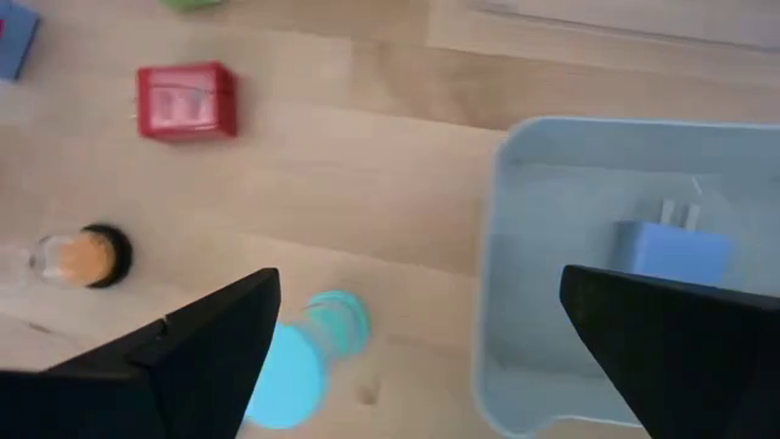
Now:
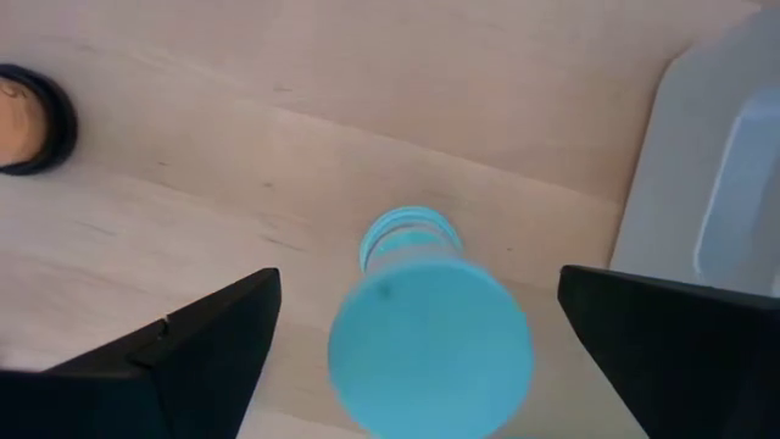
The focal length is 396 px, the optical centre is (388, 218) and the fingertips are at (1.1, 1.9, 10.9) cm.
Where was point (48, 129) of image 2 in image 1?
[115, 260]
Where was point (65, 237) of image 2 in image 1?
[121, 326]
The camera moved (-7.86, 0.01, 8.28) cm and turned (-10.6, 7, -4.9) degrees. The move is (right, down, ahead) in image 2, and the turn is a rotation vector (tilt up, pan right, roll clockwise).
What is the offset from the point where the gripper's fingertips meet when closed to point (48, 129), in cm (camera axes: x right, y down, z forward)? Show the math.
Same point in image 1: (115, 260)
Lens distortion: small
With the camera's turn undone = (115, 260) rotated by (10.6, -7, 4.9) degrees = (36, 159)
Shift in y = 159 - 129 = 30 px
Pixels from centre = 159 - 218 = -59 px
Depth = (focal length * move down - pixels from centre * move ahead) / shift = (396 * 0.01 - (-59) * 8.28) / 30 = (3.96 - (-488.52)) / 30 = 492.48 / 30 = 16.4 cm
Right of the camera ~ -14.3 cm
Down from the camera ~ -3.7 cm
From the fingertips = (right, down, depth) - fingertips = (-14.3, -3.7, 16.4) - (1.1, 1.9, 10.9) = (-15.4, -5.6, 5.5) cm
If I closed now, would that point be between the fingertips? no
